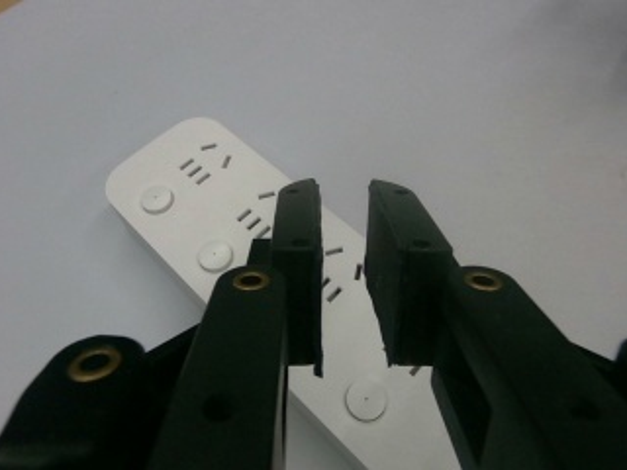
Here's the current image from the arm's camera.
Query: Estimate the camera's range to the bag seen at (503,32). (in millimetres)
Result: This photo doesn't show any bag.
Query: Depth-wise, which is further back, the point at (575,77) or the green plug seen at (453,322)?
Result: This image doesn't seem to have a green plug in it.
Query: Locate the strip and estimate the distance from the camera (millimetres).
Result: (177,196), 196 mm
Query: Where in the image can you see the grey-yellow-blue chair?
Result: This image doesn't seem to have a grey-yellow-blue chair in it.
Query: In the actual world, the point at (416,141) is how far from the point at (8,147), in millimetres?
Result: Going straight from the point at (416,141) to the point at (8,147) covers 244 mm.
